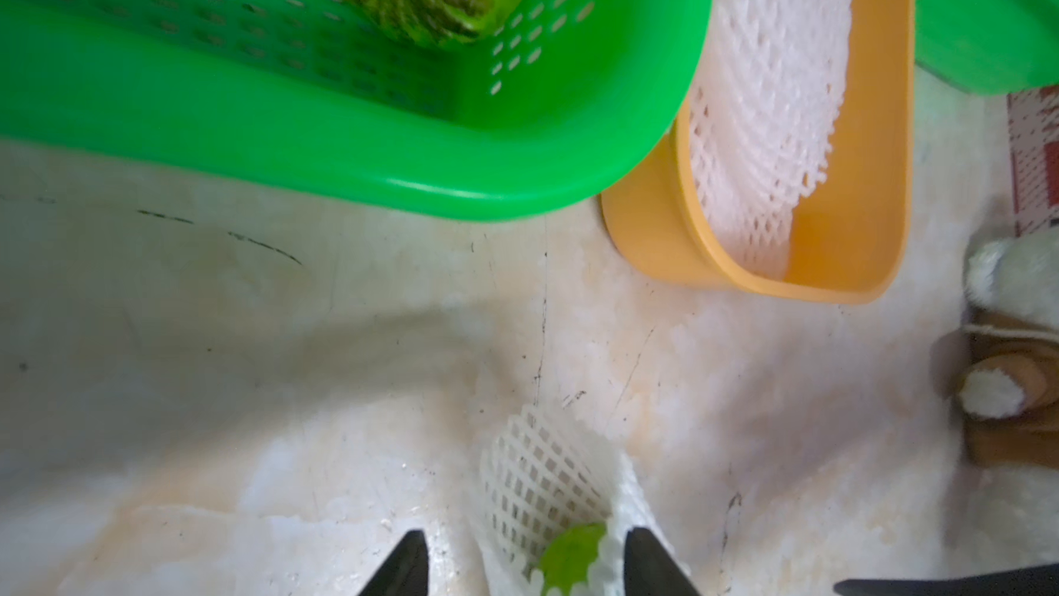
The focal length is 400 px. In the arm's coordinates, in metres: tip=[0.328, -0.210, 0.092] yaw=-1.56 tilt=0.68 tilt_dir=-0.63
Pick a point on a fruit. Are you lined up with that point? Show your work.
Fruit: pixel (442, 13)
Where the gripper would land if lowered vertically: (441, 466)
Error right in the picture ≈ -0.014 m
Error up in the picture ≈ 0.141 m
Picture right, in the arm's axes = (cos(yaw), sin(yaw)) = (cos(-1.56), sin(-1.56)) = (0.011, -1.000)
Picture up, in the arm's axes = (-sin(yaw), cos(yaw)) = (1.000, 0.011)
Move = error right · picture right + error up · picture up = -0.014 · (0.011, -1.000) + 0.141 · (1.000, 0.011) = (0.141, 0.016) m
Target = tip + move = (0.328, -0.210) + (0.141, 0.016) = (0.469, -0.194) m
Length of the move = √(0.141² + 0.016²) = 0.142 m
Lined up (within 0.02 m)? 0.142 ≥ 0.02, so no
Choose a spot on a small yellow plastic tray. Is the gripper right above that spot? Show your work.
Small yellow plastic tray: pixel (850, 221)
Where the gripper would land if lowered vertically: (441, 466)
Error right in the picture ≈ 0.213 m
Error up in the picture ≈ 0.111 m
Picture right, in the arm's axes = (cos(yaw), sin(yaw)) = (cos(-1.56), sin(-1.56)) = (0.011, -1.000)
Picture up, in the arm's axes = (-sin(yaw), cos(yaw)) = (1.000, 0.011)
Move = error right · picture right + error up · picture up = 0.213 · (0.011, -1.000) + 0.111 · (1.000, 0.011) = (0.113, -0.212) m
Target = tip + move = (0.328, -0.210) + (0.113, -0.212) = (0.441, -0.422) m
Length of the move = √(0.113² + (-0.212)²) = 0.240 m
Lined up (within 0.02 m)? 0.240 ≥ 0.02, so no
